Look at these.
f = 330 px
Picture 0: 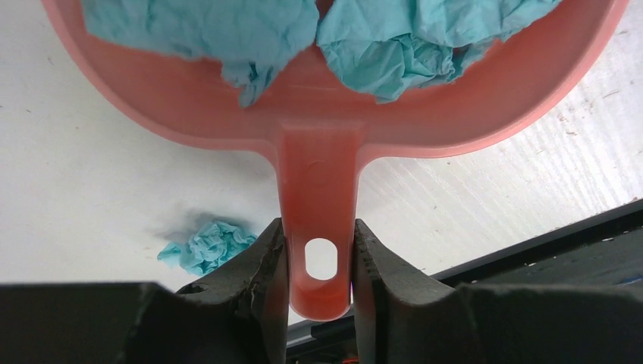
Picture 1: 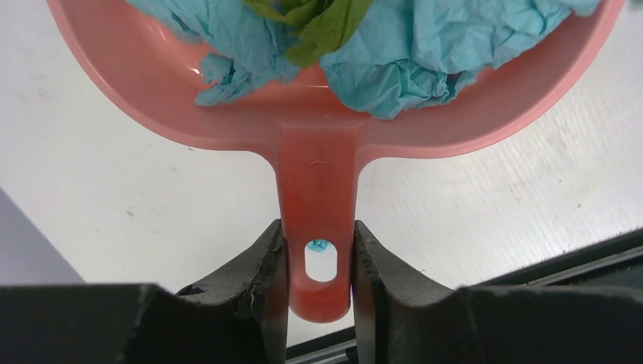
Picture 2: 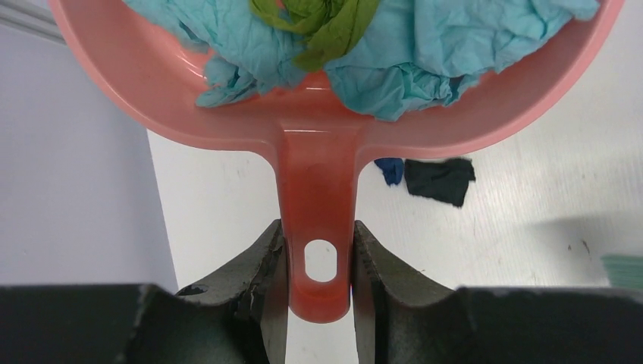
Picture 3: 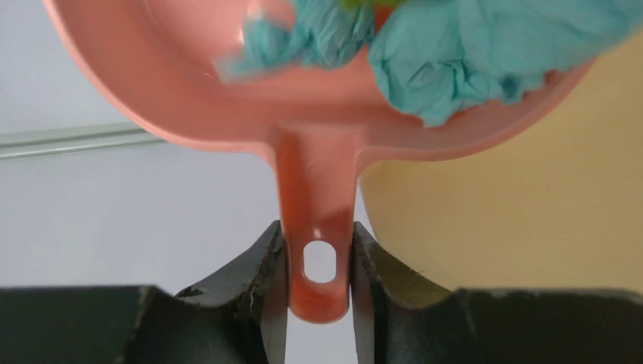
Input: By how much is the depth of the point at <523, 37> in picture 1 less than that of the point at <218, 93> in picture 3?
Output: 3.7 cm
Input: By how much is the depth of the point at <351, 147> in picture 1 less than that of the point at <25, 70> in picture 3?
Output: 42.4 cm
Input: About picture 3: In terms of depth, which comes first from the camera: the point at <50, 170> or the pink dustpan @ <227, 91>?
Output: The pink dustpan @ <227, 91>
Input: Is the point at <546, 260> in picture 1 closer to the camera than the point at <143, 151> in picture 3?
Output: Yes
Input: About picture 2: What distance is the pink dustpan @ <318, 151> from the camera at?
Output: About 10.3 cm
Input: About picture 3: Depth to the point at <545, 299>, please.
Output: About 3.3 cm
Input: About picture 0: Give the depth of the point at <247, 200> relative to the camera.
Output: About 17.2 cm
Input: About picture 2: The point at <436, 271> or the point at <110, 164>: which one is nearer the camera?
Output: The point at <436, 271>
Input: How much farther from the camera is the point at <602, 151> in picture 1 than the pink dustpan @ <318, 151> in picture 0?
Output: 15.9 cm
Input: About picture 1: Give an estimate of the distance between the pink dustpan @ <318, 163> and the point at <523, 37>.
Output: About 6.6 cm
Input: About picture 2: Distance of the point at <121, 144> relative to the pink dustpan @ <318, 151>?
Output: About 64.5 cm
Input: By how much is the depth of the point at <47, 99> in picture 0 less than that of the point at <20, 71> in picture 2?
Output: 35.8 cm
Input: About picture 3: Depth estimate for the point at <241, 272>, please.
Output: About 8.5 cm
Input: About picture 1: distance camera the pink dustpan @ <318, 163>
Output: About 10.7 cm
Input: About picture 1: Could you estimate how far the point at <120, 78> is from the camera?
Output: About 9.7 cm
